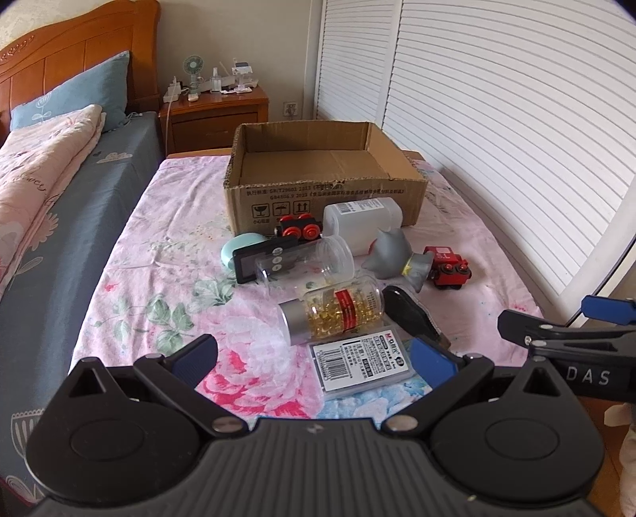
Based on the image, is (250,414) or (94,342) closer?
(250,414)

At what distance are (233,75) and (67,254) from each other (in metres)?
1.174

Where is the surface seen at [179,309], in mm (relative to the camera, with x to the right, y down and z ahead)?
(-141, 44, 284)

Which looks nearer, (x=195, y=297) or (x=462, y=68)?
(x=195, y=297)

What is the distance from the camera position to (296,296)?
307 mm

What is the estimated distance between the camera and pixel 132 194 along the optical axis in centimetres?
71.4

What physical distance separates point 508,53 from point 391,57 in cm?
43.9

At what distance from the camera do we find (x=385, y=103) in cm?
82.5

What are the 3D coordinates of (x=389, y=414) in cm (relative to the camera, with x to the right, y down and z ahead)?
(6.2, 12.3, 22.0)

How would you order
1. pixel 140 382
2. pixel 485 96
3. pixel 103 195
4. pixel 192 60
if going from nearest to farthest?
1. pixel 140 382
2. pixel 485 96
3. pixel 103 195
4. pixel 192 60

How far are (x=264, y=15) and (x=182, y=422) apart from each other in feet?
5.461

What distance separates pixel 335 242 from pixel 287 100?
150.0 centimetres

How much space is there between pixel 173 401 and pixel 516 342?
0.166 metres

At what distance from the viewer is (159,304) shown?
28.6 centimetres

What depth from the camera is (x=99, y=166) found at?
68.5 cm

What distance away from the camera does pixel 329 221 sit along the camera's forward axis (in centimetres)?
32.4

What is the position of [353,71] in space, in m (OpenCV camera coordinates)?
(0.154, -0.794, 1.009)

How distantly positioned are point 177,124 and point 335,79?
74.1 cm

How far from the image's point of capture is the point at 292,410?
0.727ft

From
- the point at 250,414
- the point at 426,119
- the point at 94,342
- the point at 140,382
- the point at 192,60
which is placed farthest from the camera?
the point at 192,60

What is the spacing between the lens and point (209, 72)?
1.191m

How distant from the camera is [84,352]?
9.05 inches
